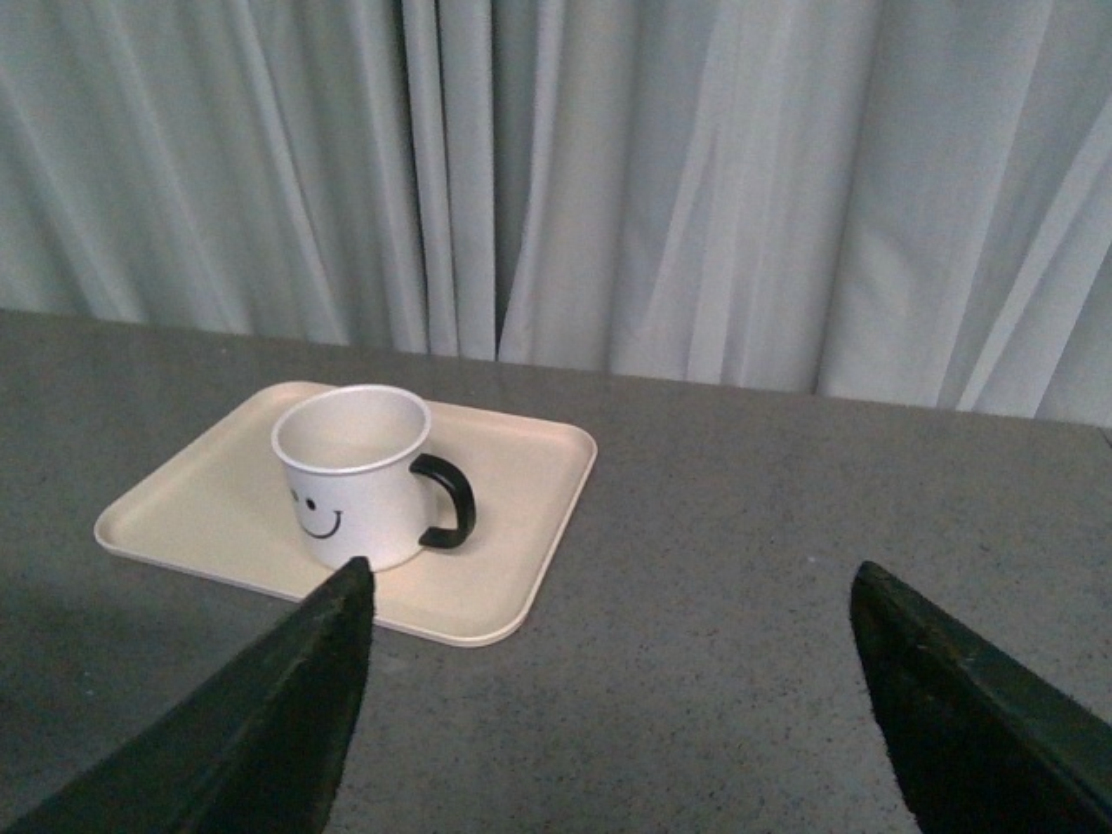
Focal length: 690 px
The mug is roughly three inches across.
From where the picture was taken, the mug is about eighteen inches away.
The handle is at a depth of sixteen inches.
